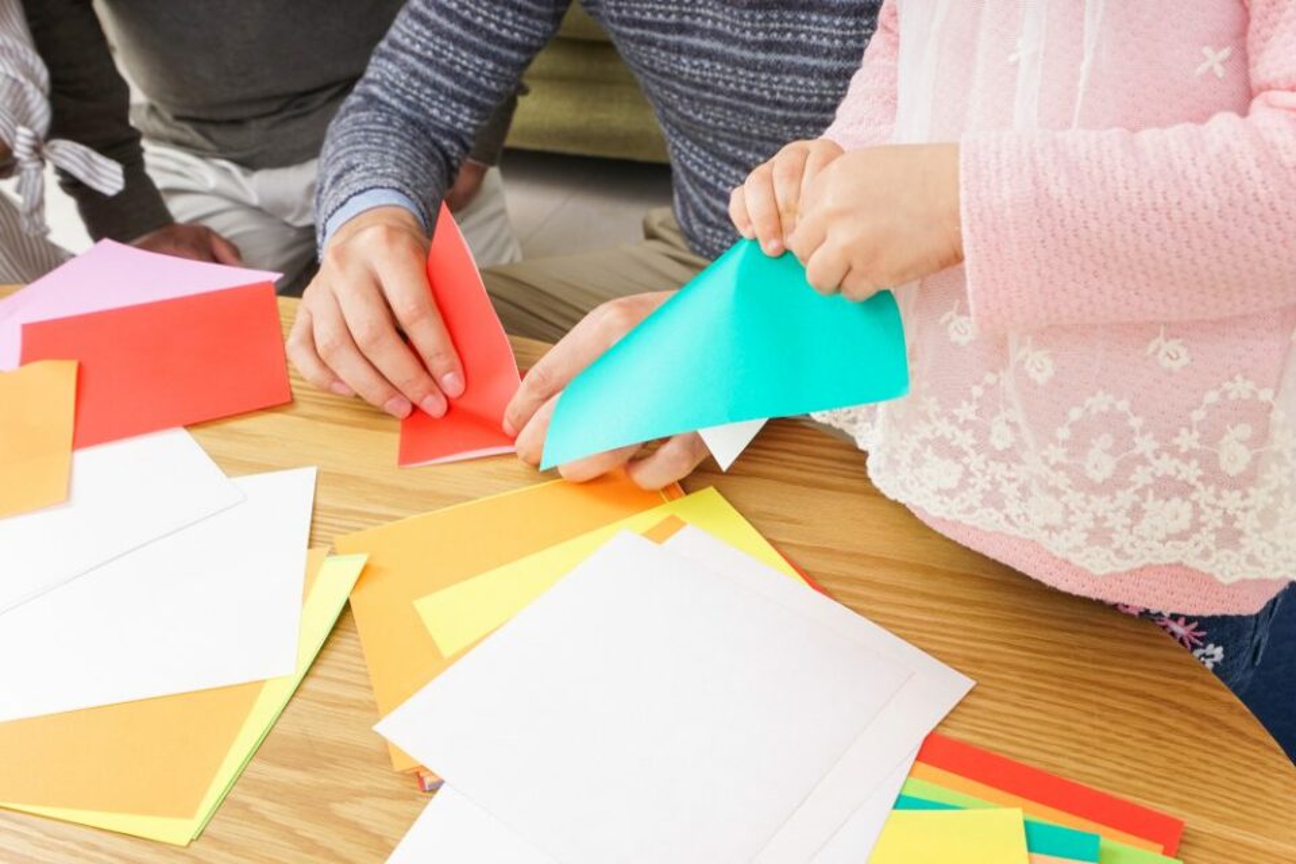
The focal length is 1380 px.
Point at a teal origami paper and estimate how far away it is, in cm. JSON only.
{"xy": [733, 359], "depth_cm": 62.8}
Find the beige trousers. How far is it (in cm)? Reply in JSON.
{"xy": [590, 280], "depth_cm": 108.9}
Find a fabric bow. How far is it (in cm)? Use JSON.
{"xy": [62, 161], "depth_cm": 102.7}
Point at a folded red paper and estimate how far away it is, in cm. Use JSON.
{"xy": [169, 361], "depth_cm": 80.5}
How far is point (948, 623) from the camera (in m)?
0.648
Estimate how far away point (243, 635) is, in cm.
65.1
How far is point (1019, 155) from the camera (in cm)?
59.4
